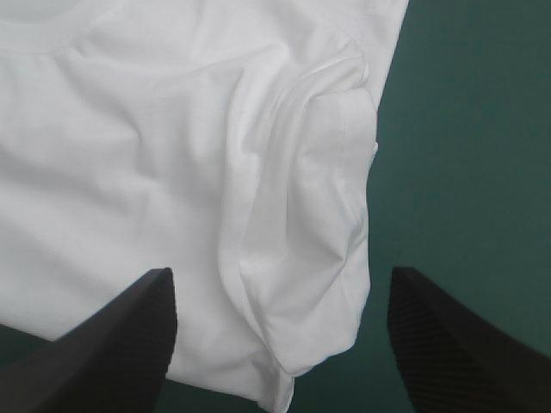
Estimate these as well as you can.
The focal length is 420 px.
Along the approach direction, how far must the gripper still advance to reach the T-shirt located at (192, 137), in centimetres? approximately 16.5 centimetres
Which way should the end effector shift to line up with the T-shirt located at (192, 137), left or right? left
